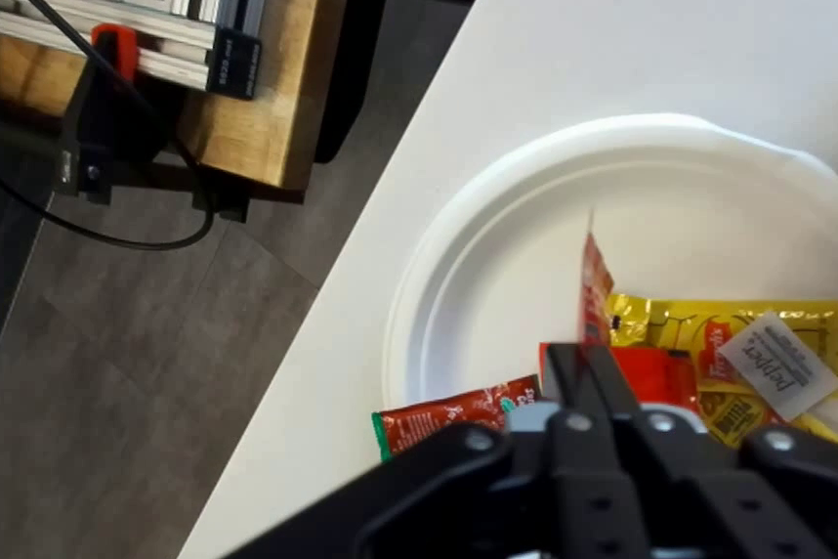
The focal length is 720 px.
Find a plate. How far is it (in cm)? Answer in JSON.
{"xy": [491, 242], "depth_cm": 31.0}
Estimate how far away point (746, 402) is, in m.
0.280
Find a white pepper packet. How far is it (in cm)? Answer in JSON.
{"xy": [778, 365], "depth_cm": 27.2}
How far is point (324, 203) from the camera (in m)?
1.365
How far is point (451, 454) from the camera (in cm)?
11.6
